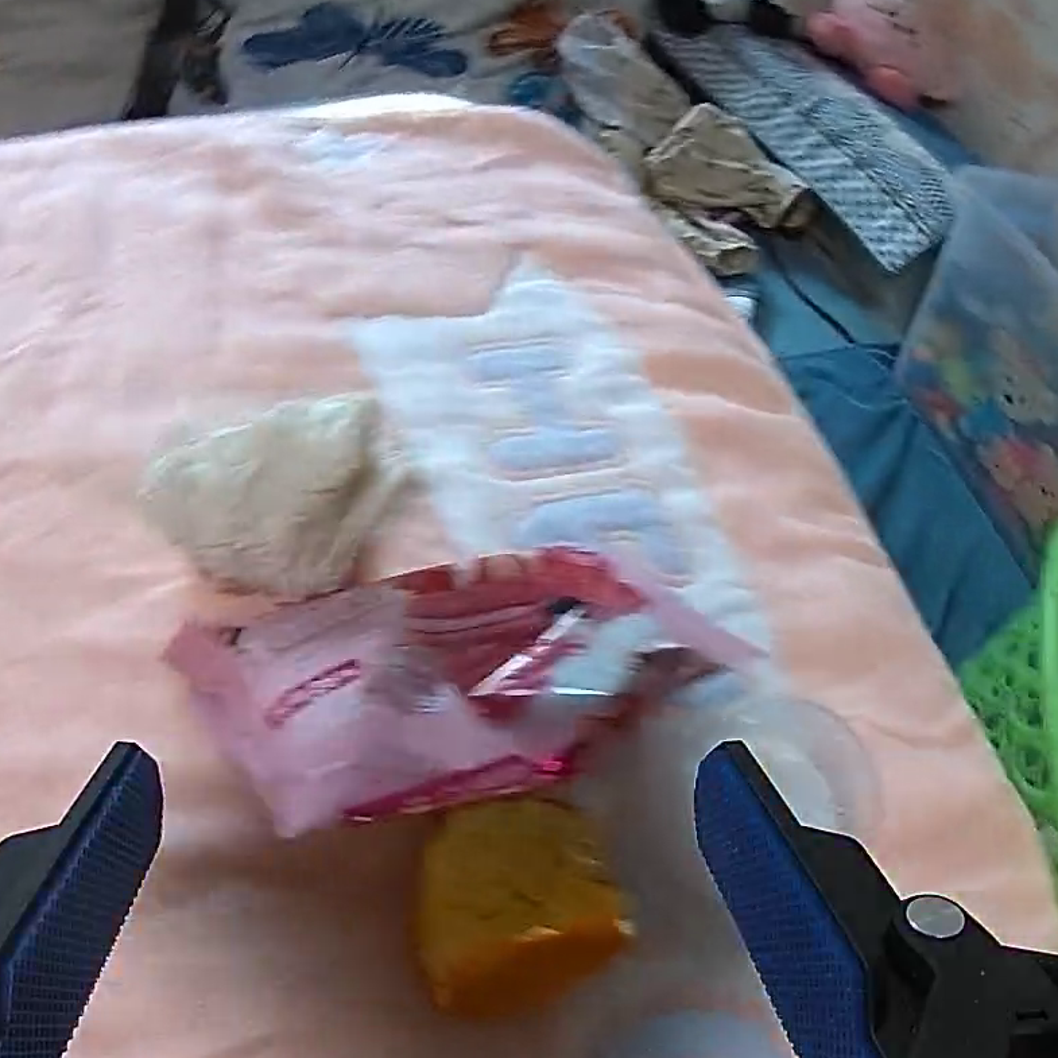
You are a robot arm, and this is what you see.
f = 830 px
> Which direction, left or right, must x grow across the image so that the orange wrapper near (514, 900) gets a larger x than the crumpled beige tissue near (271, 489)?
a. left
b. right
b.
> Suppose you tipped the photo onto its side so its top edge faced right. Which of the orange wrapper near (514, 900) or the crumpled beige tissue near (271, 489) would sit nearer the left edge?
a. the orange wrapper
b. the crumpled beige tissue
a.
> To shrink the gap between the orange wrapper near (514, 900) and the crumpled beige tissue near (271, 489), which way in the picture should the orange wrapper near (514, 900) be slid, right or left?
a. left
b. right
a.
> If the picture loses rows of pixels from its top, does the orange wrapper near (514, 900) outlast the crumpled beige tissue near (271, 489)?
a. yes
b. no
a.
